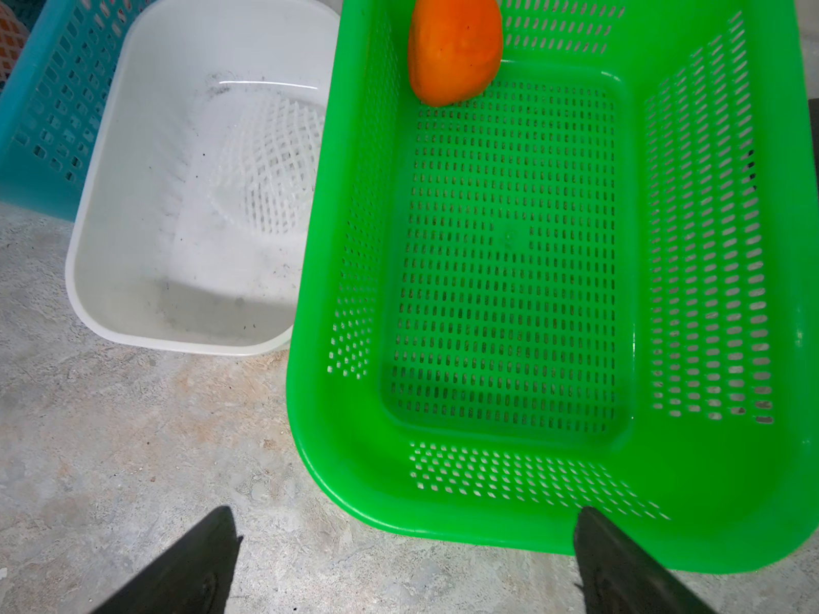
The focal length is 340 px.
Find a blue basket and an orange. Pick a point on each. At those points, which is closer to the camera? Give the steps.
Blue basket: at (24, 167), depth ≈ 20.6 cm
Orange: at (457, 33), depth ≈ 24.0 cm
Comparison: 20.6 < 24.0
Closer: blue basket
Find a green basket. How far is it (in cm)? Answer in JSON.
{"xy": [563, 342], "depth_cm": 26.6}
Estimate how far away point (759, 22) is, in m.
0.209
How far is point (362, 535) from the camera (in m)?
0.250
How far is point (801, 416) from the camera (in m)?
0.168
